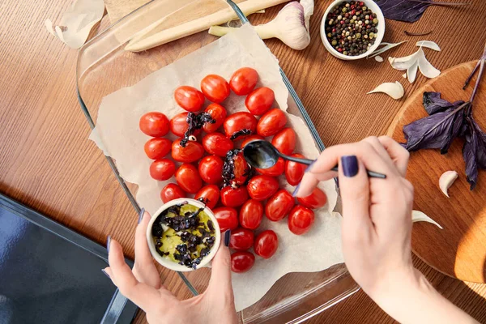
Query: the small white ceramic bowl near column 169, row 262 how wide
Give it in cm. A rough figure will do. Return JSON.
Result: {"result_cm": 7}
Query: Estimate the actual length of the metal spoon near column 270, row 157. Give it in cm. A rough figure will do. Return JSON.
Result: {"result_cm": 14}
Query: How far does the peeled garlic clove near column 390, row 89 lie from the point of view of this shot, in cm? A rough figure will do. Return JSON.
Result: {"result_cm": 62}
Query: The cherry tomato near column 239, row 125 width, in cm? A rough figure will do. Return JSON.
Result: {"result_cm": 3}
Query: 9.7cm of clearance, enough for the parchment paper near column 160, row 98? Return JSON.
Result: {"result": false}
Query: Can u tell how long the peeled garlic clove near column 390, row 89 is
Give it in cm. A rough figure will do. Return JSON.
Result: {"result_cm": 4}
